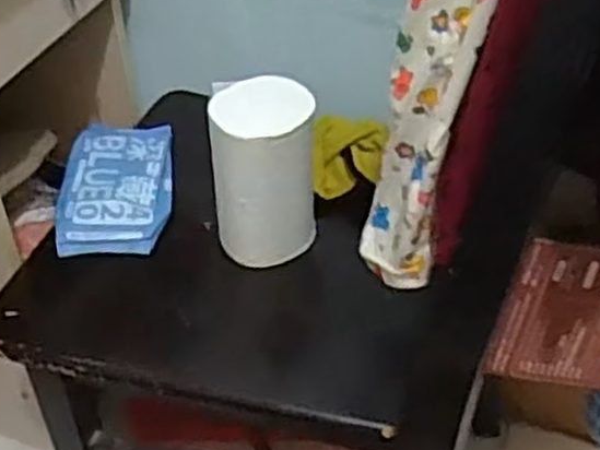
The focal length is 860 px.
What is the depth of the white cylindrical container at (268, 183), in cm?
78.6
